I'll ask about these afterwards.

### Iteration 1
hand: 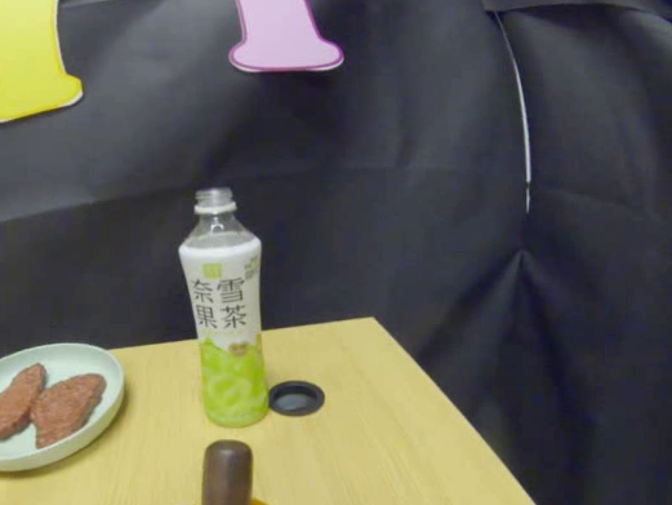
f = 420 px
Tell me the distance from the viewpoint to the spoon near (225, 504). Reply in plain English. The distance from the camera to the spoon near (225, 504) is 90 mm.
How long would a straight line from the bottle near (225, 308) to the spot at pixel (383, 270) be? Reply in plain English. The vector from the bottle near (225, 308) to the spot at pixel (383, 270) has a length of 405 mm.
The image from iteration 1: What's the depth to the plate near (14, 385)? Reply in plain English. The camera is separated from the plate near (14, 385) by 306 mm.

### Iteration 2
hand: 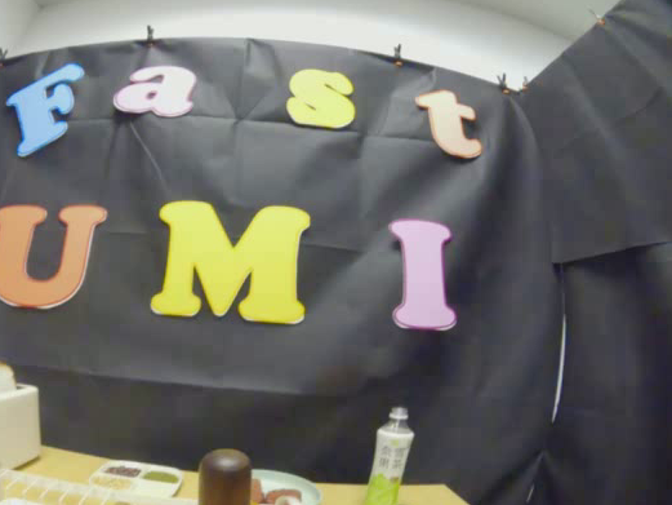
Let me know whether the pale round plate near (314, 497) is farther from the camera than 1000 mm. No.
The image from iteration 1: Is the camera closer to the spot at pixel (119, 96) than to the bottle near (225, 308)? No.
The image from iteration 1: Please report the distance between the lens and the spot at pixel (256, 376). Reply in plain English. The spot at pixel (256, 376) has a depth from the camera of 314 mm.
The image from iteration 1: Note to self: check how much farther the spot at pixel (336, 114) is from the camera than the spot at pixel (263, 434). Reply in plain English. Depth-wise, the spot at pixel (336, 114) exceeds the spot at pixel (263, 434) by 270 mm.
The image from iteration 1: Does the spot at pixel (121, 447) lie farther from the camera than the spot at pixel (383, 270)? No.
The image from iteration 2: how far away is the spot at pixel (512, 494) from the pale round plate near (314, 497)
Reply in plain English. The vector from the pale round plate near (314, 497) to the spot at pixel (512, 494) has a length of 663 mm.
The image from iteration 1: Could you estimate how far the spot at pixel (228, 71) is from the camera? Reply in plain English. The camera sees the spot at pixel (228, 71) at a depth of 513 mm.
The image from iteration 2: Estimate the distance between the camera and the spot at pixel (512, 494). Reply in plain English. The estimated depth of the spot at pixel (512, 494) from the camera is 873 mm.
